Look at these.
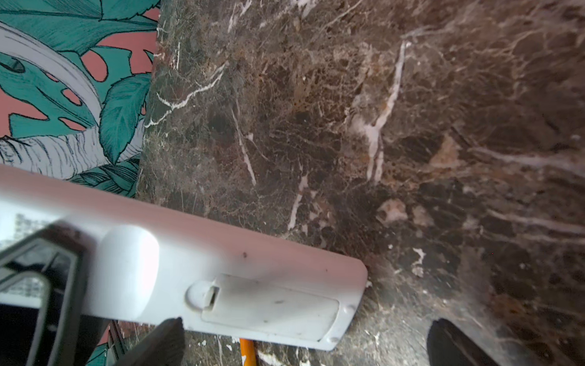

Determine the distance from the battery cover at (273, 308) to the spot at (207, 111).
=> 23.9cm
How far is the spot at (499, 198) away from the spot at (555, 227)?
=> 1.8cm
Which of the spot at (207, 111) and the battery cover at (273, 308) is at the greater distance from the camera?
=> the spot at (207, 111)
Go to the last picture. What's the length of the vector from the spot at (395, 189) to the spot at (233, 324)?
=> 9.9cm
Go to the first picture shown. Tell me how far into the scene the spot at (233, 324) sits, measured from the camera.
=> 12.0cm
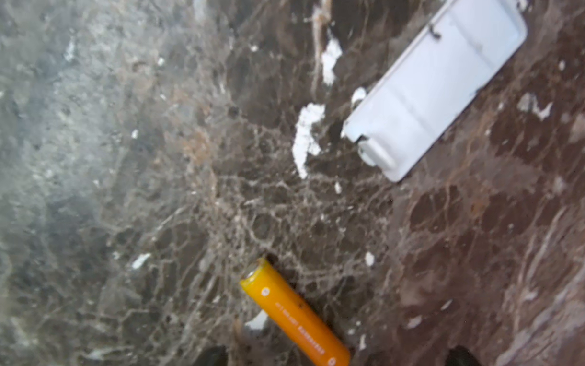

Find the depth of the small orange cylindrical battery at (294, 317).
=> 10.0cm
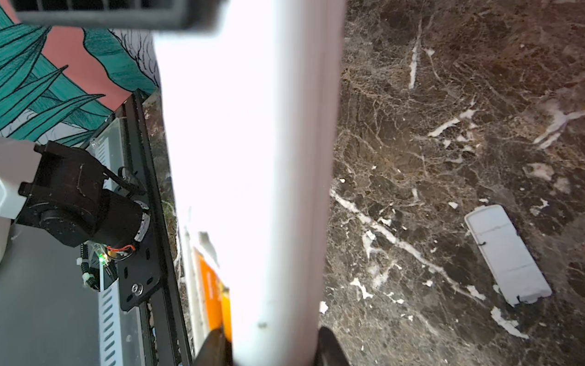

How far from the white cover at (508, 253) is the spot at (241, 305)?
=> 22.2cm
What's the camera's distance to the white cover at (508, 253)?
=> 22.5cm
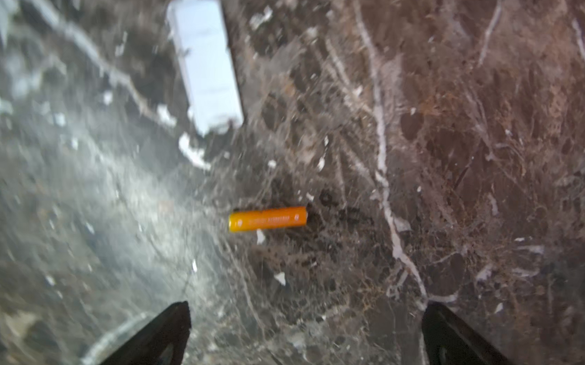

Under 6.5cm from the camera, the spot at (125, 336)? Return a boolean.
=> false
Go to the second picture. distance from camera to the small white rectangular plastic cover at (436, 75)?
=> 9.3cm
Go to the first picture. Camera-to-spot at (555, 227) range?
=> 8.9cm
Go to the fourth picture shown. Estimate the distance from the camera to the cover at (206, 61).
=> 12.5cm
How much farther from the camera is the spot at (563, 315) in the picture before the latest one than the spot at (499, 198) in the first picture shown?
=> 10.2cm
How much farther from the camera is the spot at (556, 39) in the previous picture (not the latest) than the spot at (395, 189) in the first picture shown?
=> 13.2cm
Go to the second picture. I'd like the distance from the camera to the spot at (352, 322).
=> 11.0cm
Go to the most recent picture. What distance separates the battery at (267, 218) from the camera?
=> 13.3cm
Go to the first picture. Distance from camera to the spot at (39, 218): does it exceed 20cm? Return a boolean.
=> false
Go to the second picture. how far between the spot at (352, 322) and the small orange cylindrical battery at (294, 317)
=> 2.3cm
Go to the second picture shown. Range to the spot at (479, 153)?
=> 10.1cm
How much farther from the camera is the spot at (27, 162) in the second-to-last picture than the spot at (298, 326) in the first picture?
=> 16.2cm
